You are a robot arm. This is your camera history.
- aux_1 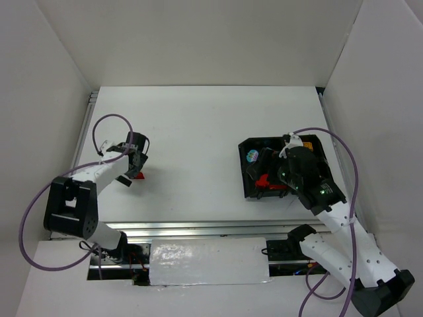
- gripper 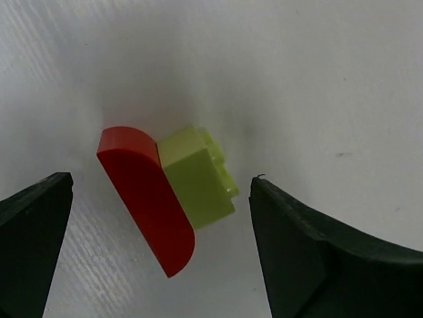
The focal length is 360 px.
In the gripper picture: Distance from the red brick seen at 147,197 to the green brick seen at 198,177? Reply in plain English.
From the green brick seen at 198,177 to the red brick seen at 147,197 it is 2.1 cm.
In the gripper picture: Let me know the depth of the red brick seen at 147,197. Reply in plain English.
The red brick seen at 147,197 sits 14.0 cm from the camera.
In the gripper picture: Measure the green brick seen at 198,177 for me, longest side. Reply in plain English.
At its longest, the green brick seen at 198,177 measures roughly 4.3 cm.
